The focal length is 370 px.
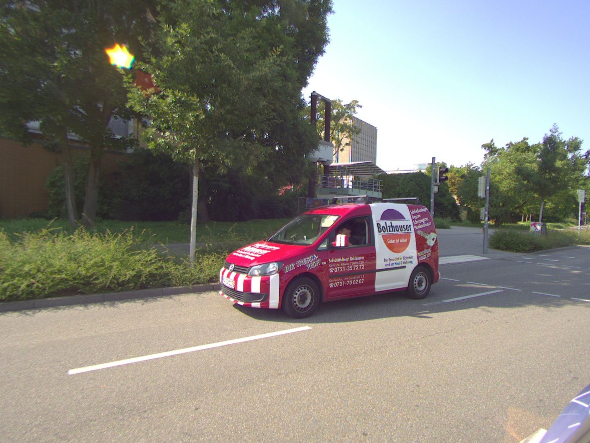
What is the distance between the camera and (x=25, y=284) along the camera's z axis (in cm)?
573

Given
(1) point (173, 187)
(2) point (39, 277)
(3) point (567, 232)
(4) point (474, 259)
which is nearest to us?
(2) point (39, 277)

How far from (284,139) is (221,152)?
29.5 ft

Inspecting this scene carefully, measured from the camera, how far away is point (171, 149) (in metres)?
8.17

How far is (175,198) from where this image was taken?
25.4m

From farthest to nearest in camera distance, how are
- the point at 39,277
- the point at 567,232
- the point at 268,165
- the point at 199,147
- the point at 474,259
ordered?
the point at 567,232
the point at 268,165
the point at 474,259
the point at 199,147
the point at 39,277

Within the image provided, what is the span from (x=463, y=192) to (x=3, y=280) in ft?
129

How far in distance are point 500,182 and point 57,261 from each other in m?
39.3

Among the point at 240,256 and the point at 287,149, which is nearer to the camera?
the point at 240,256

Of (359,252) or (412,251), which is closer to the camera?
(359,252)

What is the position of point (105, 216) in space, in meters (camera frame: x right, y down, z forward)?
(-11.59, -0.29, 22.29)

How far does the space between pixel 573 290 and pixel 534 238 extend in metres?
10.3

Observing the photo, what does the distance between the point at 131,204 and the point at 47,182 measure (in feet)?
16.1

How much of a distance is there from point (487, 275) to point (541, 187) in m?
12.3

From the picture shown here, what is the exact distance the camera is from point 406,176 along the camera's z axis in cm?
4460

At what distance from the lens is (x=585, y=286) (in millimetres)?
8378

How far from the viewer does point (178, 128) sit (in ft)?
24.5

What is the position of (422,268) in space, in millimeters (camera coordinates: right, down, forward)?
(2379, 840, 6925)

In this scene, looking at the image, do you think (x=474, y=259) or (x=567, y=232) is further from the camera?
(x=567, y=232)

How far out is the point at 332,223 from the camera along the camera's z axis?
21.1 feet

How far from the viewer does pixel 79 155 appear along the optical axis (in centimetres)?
2203

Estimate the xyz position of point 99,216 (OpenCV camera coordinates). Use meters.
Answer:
(-11.72, -0.29, 21.89)

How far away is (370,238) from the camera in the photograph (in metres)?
6.48
